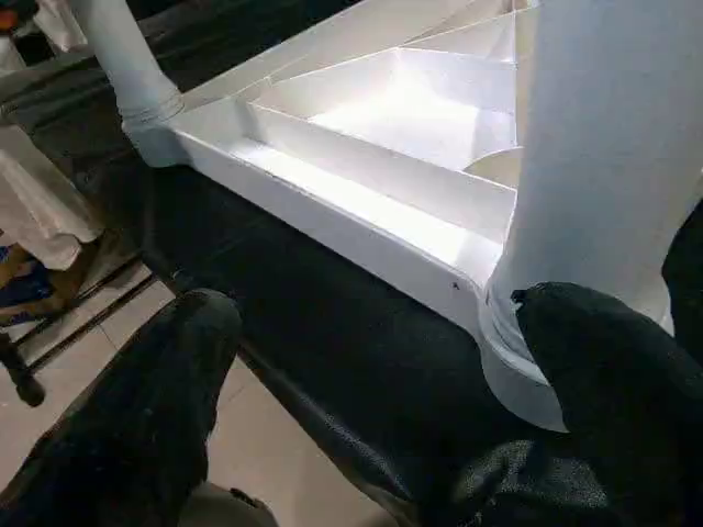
[INFO] the spot at (164, 165) range from camera: 34.6 centimeters
[INFO] the spot at (682, 242) distance to camera: 20.3 centimeters
[INFO] distance the spot at (493, 474) to the spot at (433, 455): 2.1 centimeters
[INFO] the spot at (298, 408) distance from lens: 17.8 centimeters
[INFO] foreground pick, the spot at (433, 455) vs the spot at (620, 342): The spot at (620, 342)
[INFO] Euclidean distance the spot at (202, 298) to the spot at (164, 165): 30.3 centimeters
